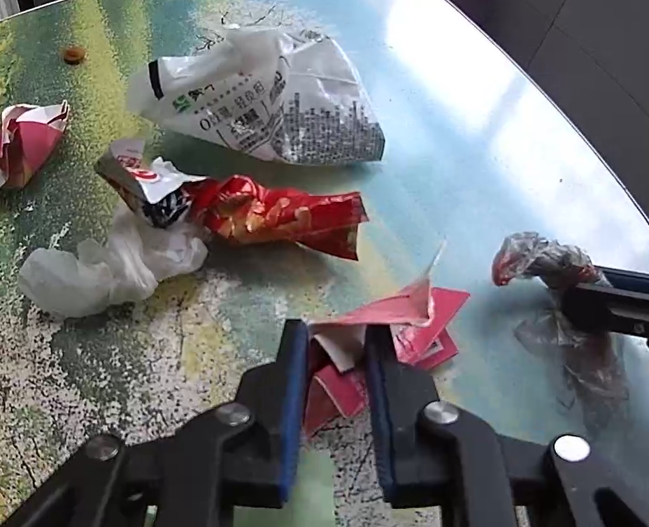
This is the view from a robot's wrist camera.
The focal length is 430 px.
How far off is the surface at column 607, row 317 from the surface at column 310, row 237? 13.0 cm
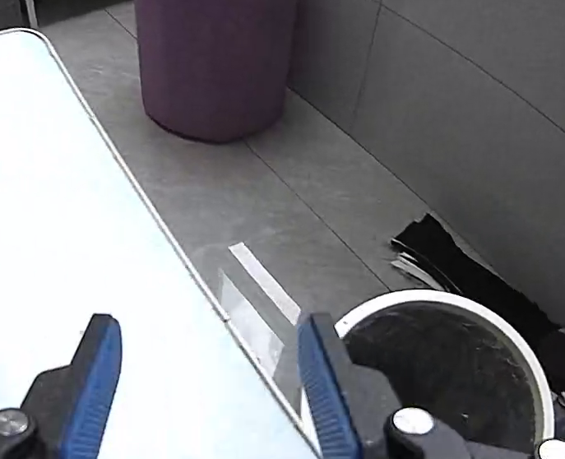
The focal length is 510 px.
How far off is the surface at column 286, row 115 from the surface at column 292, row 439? 91.8 cm
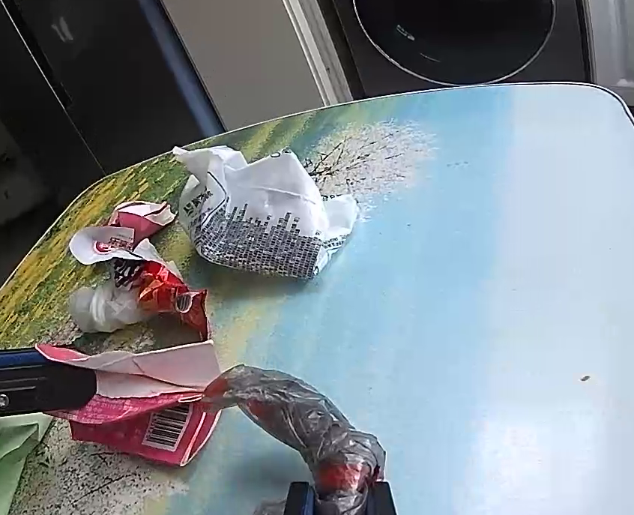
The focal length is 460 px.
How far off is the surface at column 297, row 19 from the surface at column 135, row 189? 85.2 cm
